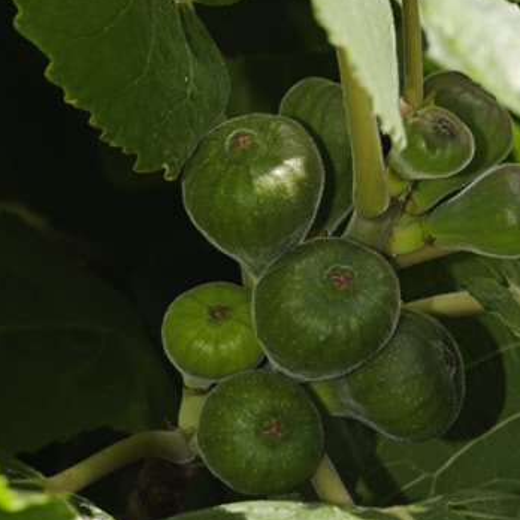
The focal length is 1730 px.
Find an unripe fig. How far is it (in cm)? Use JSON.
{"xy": [254, 187], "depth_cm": 47.5}
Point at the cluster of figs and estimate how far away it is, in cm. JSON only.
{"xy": [333, 278], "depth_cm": 47.0}
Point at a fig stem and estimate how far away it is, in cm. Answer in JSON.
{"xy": [363, 145], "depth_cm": 47.5}
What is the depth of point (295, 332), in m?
0.468
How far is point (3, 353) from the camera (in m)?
0.646
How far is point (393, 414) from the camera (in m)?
0.488
